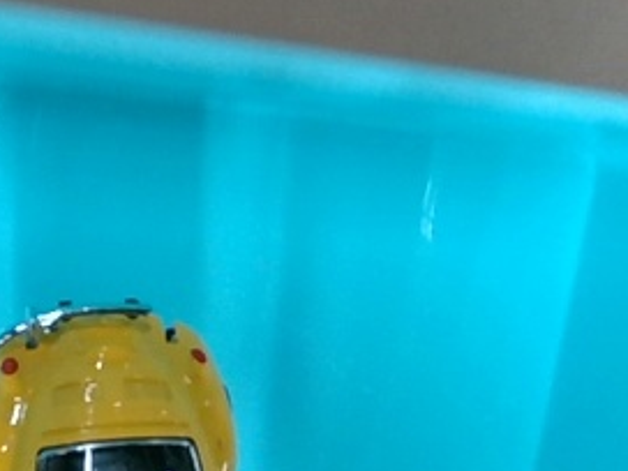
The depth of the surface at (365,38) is 10 inches.
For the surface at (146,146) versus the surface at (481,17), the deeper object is the surface at (481,17).
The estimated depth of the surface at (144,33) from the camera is 8 inches.
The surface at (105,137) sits 8 inches from the camera.
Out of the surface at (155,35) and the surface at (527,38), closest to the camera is the surface at (155,35).
